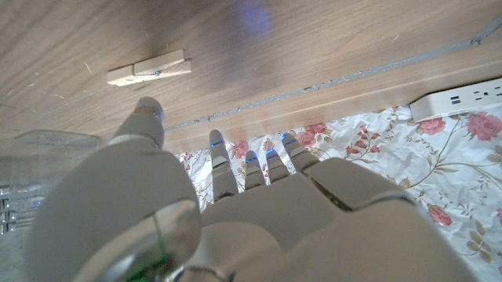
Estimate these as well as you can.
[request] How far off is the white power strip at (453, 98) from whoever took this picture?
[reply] 14 in.
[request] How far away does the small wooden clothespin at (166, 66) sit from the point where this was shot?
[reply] 6 in.
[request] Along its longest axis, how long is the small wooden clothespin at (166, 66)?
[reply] 3 in.
